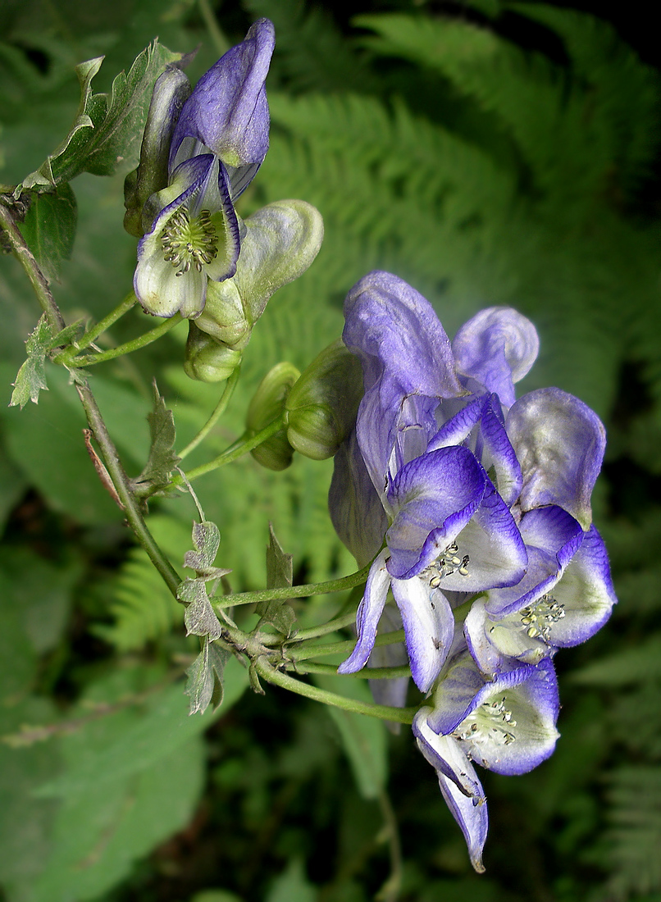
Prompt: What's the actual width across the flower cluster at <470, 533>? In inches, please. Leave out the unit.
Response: 1.2

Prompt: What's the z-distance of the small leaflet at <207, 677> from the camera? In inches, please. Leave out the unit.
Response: 5.6

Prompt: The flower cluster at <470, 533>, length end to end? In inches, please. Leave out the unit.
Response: 3.0

